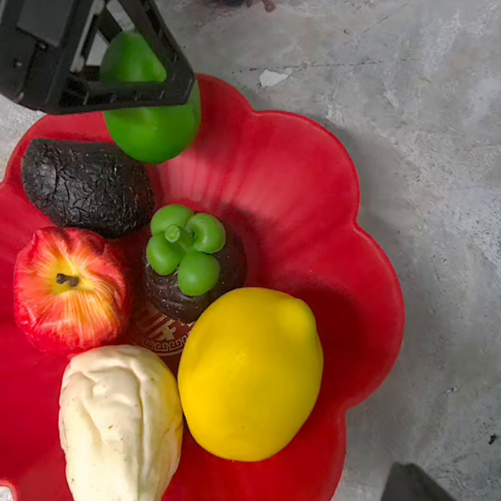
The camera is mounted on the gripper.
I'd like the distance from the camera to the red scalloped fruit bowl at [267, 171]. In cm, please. The camera is 28.3 cm from the red scalloped fruit bowl at [267, 171].
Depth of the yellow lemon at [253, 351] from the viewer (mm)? I'd estimate 197 mm.
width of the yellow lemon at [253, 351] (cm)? 6.3 cm, roughly.
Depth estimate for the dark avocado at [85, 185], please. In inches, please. Close to 10.3 in.
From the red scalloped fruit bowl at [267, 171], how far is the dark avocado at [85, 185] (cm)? 11.0 cm
